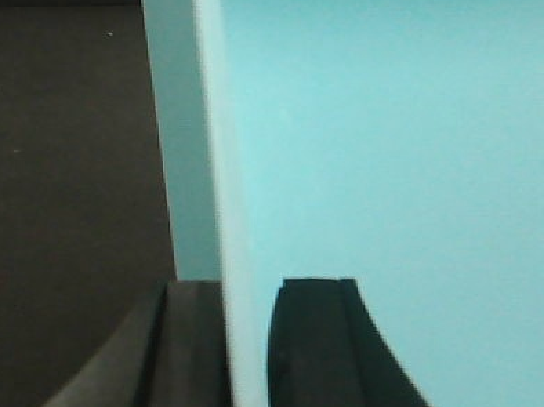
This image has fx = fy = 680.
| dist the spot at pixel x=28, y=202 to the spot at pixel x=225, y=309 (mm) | 556 |
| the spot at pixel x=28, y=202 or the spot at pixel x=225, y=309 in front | spot at pixel x=225, y=309 |
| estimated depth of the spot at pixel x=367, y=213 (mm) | 216 |
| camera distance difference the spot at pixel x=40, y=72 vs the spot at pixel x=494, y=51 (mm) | 487 |
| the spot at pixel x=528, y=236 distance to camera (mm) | 228 |
